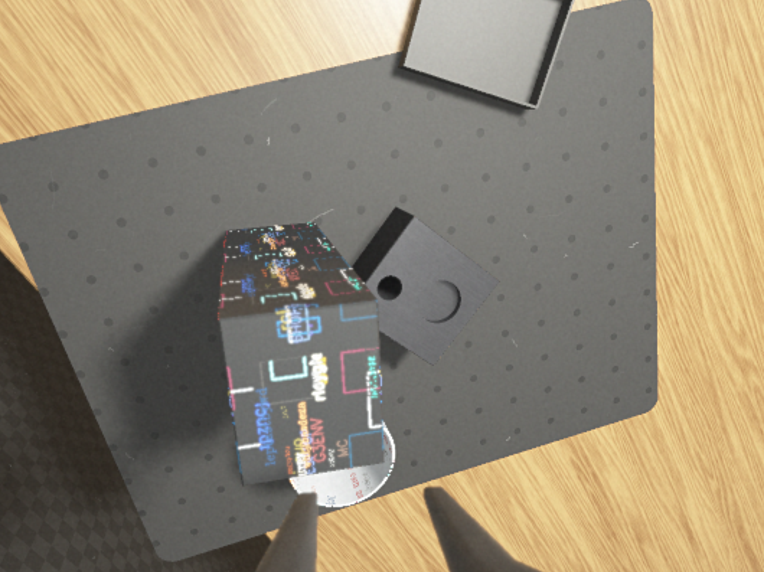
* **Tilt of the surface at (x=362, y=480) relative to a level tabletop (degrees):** 89
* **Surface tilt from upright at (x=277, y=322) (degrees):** 88
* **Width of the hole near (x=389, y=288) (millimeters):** 16
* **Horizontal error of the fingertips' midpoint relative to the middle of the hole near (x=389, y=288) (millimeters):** 58
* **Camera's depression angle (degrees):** 68
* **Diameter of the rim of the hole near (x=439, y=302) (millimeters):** 29
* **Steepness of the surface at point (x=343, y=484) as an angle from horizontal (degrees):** 89
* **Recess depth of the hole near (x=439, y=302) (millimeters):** 5
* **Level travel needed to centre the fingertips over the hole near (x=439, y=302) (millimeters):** 92
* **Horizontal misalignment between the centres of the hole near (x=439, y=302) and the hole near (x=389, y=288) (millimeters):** 35
